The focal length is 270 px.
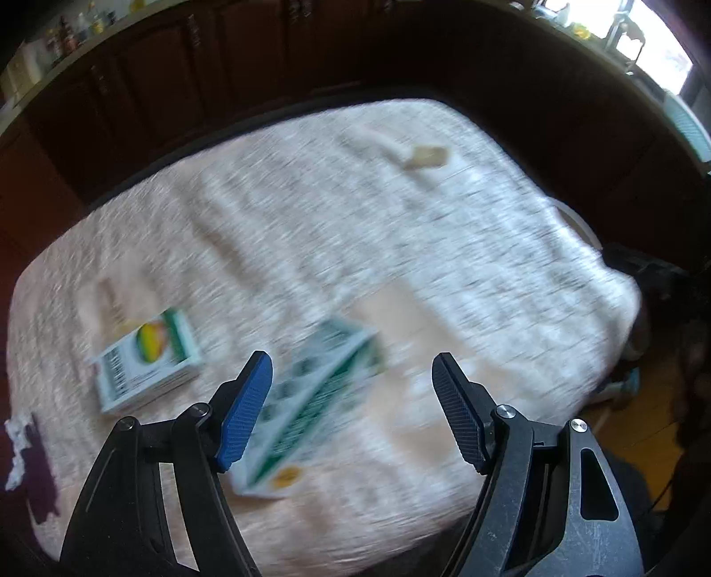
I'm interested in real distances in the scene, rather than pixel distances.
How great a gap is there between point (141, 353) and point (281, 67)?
1.26 meters

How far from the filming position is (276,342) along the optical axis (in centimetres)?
20.1

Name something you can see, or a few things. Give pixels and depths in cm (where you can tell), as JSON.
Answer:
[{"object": "smaller green-and-yellow box", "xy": [147, 360], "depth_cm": 15.9}, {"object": "lace tablecloth", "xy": [400, 249]}, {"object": "green-and-white carton", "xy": [311, 400], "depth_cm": 13.6}, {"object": "beige scrap", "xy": [427, 158], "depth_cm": 29.3}]

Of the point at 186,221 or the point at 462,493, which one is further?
the point at 186,221

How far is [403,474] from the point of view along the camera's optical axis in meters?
0.16

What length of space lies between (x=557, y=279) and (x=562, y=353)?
0.09m

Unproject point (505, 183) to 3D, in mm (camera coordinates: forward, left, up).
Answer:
(286, -193, 135)

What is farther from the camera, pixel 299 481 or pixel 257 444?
pixel 299 481

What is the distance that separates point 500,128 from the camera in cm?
107.5

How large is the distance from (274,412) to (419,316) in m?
0.13

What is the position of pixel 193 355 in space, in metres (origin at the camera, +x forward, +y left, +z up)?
(0.171, 0.114, -0.047)

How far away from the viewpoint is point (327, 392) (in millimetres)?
139

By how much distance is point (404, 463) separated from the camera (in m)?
0.16

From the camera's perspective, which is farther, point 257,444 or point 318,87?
point 318,87

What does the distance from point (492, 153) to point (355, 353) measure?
33.6 cm

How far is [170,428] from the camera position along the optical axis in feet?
0.20

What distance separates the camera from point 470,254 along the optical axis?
241mm

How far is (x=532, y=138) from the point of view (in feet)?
3.08
